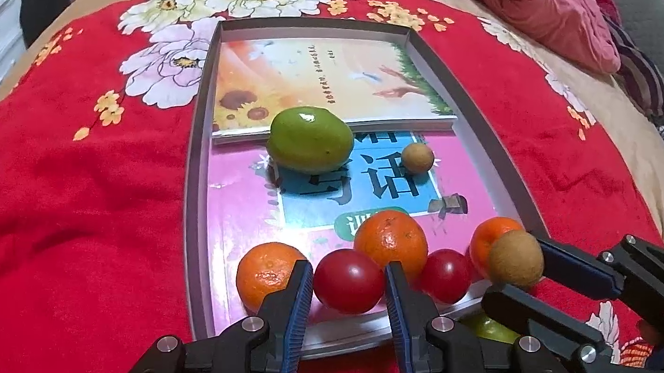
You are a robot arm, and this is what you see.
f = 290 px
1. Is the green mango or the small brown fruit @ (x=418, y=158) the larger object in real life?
The green mango
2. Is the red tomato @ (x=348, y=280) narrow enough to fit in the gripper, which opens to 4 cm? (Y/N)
Y
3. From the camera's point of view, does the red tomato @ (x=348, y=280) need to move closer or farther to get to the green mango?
Farther
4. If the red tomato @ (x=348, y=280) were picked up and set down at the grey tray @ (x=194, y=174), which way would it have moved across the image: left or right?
Left
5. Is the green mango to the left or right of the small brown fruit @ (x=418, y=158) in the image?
Left
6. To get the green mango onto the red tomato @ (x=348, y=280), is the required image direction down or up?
Down
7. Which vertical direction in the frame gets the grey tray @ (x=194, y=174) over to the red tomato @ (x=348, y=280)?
Down
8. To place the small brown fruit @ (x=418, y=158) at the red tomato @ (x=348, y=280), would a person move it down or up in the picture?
Down
